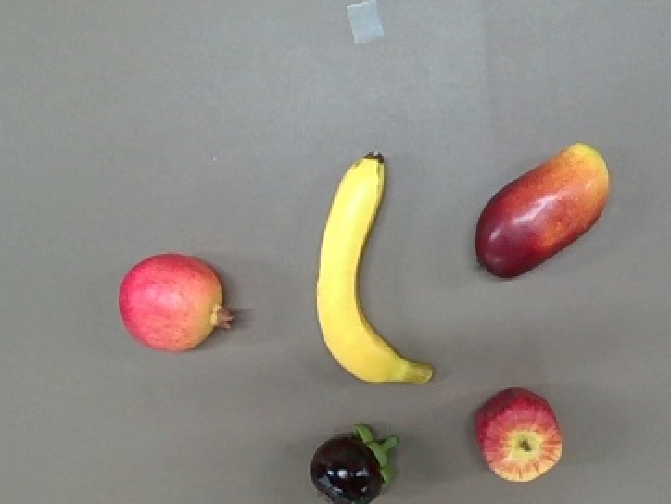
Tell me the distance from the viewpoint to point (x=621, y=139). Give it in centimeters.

Around 55.8 centimeters.

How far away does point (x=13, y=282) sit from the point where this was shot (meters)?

0.627 meters from the camera.

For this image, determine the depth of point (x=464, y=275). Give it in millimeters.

Around 585 millimeters.

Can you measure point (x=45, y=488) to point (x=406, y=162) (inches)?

That's roughly 16.9 inches.

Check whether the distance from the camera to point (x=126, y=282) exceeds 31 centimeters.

yes

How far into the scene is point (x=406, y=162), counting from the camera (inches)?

I'd estimate 22.8 inches.

